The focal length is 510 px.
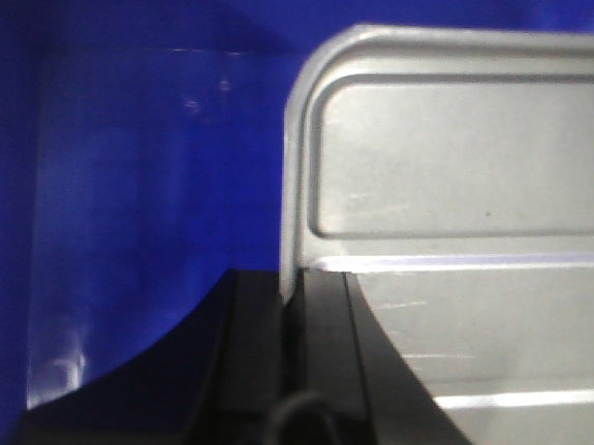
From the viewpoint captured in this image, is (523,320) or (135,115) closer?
(523,320)

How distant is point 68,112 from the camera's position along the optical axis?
334 mm

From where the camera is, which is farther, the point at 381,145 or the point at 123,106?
the point at 123,106

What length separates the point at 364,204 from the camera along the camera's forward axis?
131 millimetres

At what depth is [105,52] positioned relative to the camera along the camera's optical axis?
34.2 centimetres

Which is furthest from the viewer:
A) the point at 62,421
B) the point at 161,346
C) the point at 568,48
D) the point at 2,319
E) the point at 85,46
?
the point at 85,46

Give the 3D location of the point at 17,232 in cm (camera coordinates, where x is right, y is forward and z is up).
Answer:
(-15.8, 28.5, -0.6)

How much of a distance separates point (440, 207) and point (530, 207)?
25 millimetres

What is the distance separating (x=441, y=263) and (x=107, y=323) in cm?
22.4

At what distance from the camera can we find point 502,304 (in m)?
0.145

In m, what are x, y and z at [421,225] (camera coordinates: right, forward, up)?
(0.033, 0.136, -0.001)

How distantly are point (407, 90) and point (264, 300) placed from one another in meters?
0.066

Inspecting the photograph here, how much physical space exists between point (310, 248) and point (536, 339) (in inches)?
2.88

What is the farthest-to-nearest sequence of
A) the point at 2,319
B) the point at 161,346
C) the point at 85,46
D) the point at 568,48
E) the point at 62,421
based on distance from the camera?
1. the point at 85,46
2. the point at 2,319
3. the point at 568,48
4. the point at 161,346
5. the point at 62,421

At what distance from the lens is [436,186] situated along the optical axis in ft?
0.446

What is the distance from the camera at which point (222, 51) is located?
0.351m

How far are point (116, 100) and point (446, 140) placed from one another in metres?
0.272

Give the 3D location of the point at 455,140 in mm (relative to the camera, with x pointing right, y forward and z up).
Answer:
(42, 136, 22)

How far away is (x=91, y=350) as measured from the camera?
11.79 inches

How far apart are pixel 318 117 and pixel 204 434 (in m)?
0.082

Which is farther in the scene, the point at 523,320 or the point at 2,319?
the point at 2,319

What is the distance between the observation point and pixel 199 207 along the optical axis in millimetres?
325

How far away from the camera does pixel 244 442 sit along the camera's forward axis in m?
0.076
